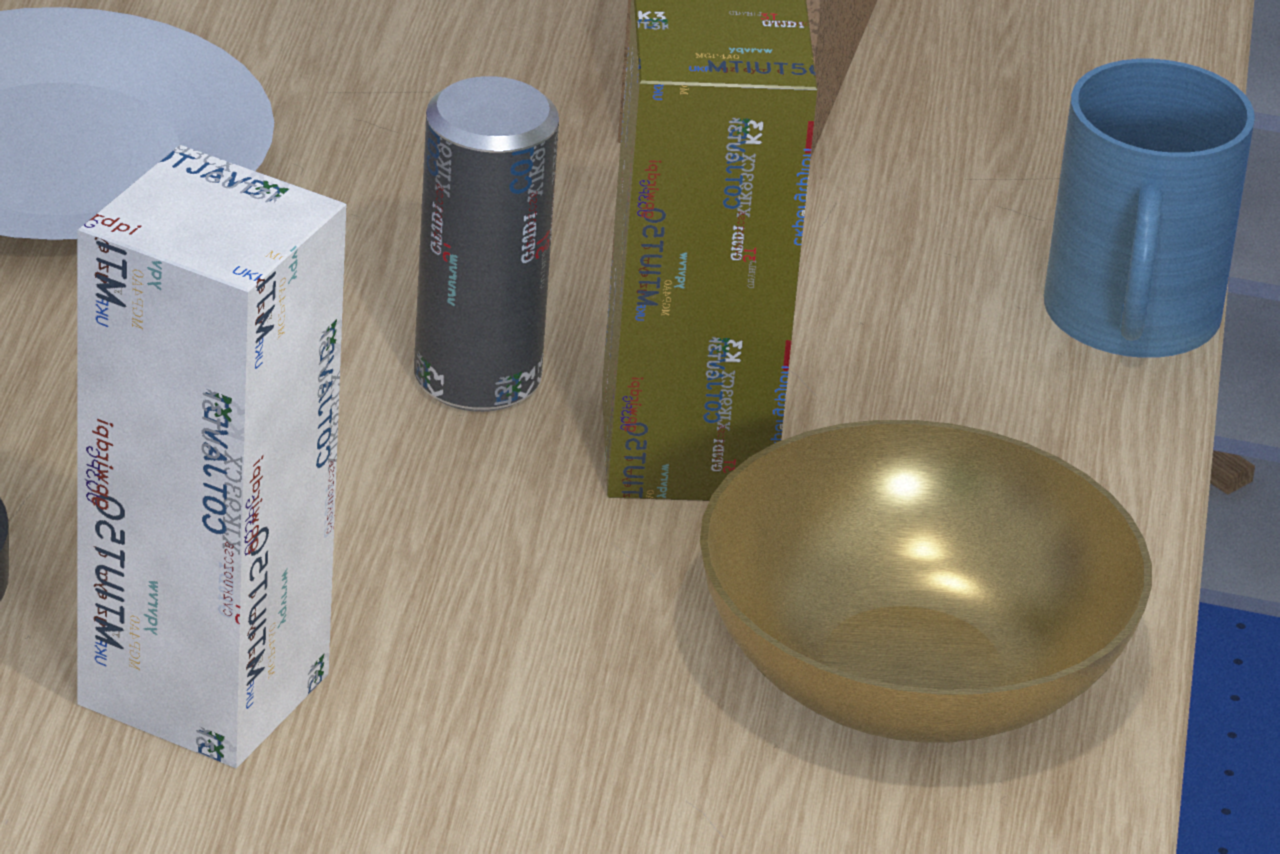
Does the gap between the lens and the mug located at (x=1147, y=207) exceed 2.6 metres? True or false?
False
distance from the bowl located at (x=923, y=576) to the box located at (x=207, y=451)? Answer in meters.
0.33 metres
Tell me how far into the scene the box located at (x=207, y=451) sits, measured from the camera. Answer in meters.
1.76 metres
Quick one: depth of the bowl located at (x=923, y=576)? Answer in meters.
1.95 metres
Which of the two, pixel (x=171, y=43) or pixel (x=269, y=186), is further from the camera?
Pixel (x=171, y=43)
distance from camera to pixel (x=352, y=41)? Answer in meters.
2.26 metres
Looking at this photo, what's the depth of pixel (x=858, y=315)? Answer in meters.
2.11 metres
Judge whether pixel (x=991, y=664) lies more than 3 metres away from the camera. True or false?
False
